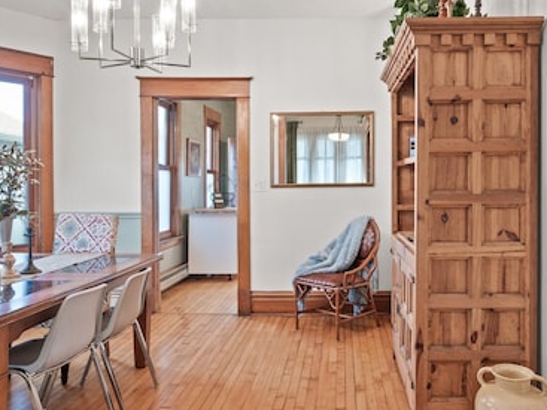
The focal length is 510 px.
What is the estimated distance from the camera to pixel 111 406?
2.79m

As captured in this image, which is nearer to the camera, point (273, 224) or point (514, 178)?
point (514, 178)

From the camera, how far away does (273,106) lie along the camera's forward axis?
499 centimetres

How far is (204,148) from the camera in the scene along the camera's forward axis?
7.53 meters

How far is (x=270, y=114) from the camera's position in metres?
5.00

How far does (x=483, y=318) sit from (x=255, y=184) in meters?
2.97

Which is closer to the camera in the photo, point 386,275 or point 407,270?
point 407,270

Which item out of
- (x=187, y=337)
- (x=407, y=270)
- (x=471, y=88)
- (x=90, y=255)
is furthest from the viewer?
(x=187, y=337)

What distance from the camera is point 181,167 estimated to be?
6.58m

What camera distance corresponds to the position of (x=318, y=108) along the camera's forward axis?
494 cm

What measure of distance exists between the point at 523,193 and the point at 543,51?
0.70 metres

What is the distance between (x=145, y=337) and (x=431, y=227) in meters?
2.17

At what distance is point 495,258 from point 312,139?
2.77 meters

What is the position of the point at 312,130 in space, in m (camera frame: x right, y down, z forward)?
(0.39, -0.73, 4.95)

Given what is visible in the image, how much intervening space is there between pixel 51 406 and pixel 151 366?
572mm

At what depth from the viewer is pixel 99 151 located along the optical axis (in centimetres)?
521

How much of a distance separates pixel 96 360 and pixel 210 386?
767mm

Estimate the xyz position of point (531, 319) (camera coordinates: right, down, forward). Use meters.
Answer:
(1.27, 0.56, 2.43)

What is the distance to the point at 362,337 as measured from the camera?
13.8 feet

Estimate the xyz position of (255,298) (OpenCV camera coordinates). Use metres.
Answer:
(-0.16, 0.92, 5.09)

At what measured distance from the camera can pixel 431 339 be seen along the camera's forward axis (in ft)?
8.16

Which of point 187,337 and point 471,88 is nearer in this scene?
point 471,88

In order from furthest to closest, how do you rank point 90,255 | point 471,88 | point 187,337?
1. point 187,337
2. point 90,255
3. point 471,88
